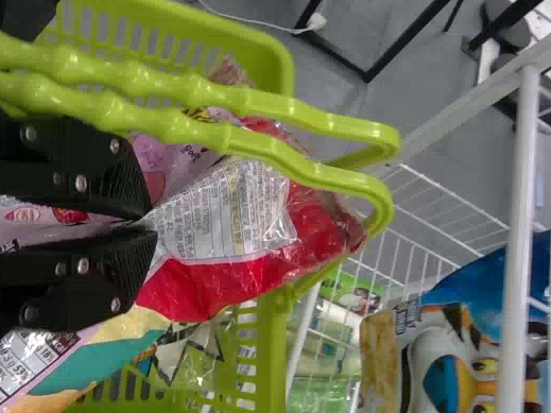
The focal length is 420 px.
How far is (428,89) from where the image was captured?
174.9 centimetres

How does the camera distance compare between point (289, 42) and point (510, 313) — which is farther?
point (289, 42)

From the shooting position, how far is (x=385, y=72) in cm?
168.0

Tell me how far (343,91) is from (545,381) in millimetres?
1371

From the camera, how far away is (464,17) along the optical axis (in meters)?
2.057

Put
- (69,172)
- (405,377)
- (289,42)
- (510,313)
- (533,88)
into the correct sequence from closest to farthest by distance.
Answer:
(69,172) < (510,313) < (533,88) < (405,377) < (289,42)

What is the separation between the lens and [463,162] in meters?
1.697

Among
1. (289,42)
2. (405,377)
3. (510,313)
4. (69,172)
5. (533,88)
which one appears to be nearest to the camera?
(69,172)

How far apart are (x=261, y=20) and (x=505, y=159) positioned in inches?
47.36

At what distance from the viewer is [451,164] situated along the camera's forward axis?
1.669m

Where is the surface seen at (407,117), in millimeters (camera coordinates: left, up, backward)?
(-518, 351, -1632)

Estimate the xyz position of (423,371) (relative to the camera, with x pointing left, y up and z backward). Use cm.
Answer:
(-13.9, -15.6, -38.2)

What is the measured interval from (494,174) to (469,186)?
0.178 metres

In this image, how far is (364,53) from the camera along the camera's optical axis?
168.0 centimetres

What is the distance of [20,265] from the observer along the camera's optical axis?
0.368 ft

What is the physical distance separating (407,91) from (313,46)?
42.7 cm

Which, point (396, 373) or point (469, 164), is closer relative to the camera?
point (396, 373)

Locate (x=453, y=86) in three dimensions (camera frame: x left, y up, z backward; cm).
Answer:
(-78.9, 53.2, -182.6)

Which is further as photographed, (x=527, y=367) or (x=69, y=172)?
(x=527, y=367)

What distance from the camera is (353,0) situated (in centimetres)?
178.1

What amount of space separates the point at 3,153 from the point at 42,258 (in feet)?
0.098

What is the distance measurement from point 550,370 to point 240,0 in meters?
1.546

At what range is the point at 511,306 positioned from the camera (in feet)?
0.689
